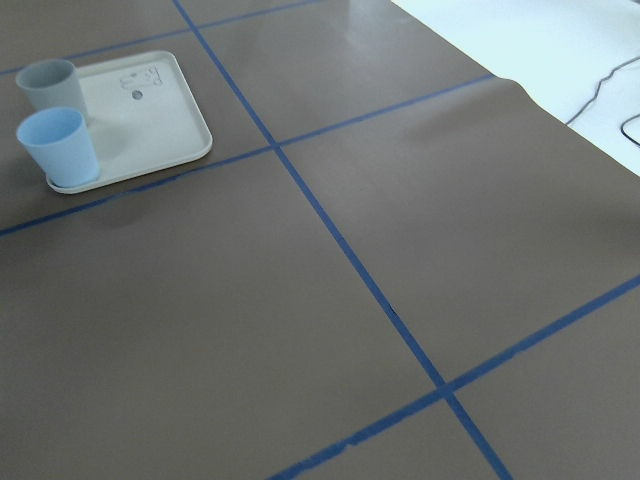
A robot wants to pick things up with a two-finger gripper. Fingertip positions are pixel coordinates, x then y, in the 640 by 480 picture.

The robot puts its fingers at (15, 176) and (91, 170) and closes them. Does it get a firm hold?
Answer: No

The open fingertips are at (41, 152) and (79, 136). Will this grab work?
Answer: No

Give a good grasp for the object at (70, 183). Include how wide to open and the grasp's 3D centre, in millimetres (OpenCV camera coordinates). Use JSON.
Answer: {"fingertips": [[23, 158], [96, 131]], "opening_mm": 90, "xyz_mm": [-326, -118, 579]}

